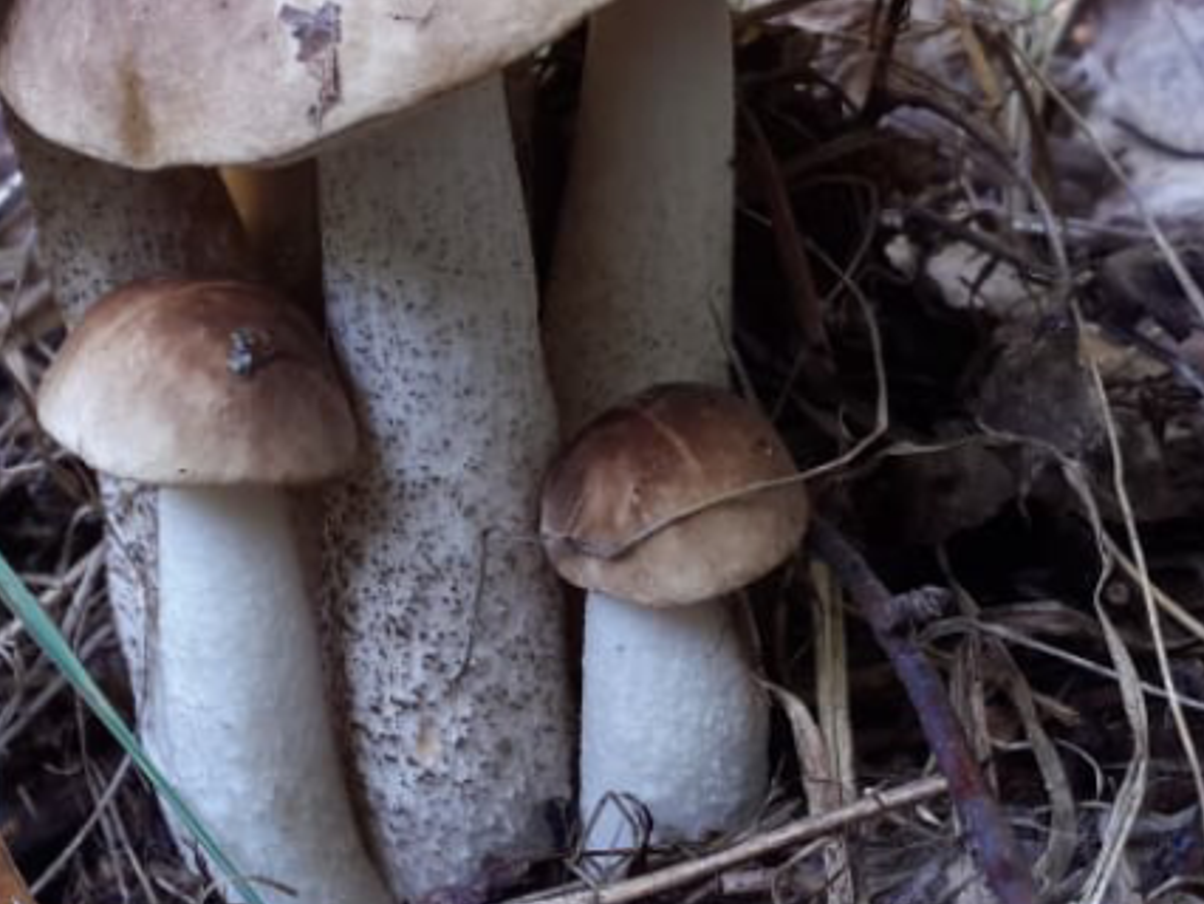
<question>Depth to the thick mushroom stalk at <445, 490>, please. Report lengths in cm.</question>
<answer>Roughly 28.4cm.</answer>
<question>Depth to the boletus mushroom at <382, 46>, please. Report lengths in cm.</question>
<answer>Roughly 22.7cm.</answer>
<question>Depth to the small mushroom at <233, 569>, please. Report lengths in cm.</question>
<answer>Roughly 28.1cm.</answer>
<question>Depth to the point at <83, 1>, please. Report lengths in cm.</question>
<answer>Roughly 24.6cm.</answer>
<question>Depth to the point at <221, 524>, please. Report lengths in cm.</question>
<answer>Roughly 27.9cm.</answer>
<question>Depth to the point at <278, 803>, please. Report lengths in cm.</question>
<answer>Roughly 29.0cm.</answer>
